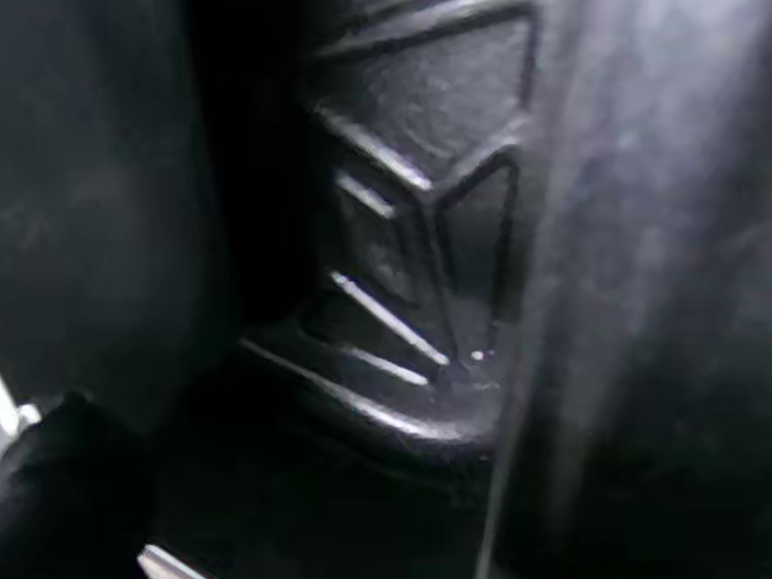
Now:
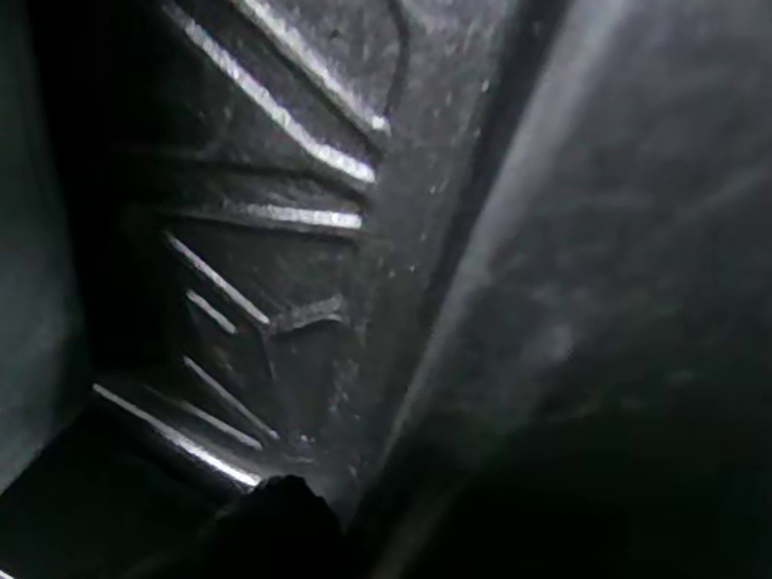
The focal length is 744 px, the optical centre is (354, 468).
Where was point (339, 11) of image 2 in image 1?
out of view
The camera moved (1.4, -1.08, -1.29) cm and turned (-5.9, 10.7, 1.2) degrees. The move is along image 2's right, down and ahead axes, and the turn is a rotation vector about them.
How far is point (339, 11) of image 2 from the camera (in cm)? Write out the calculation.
Match in image 1: out of view, so can't triangulate
Estimated depth ≈ 9.2 cm
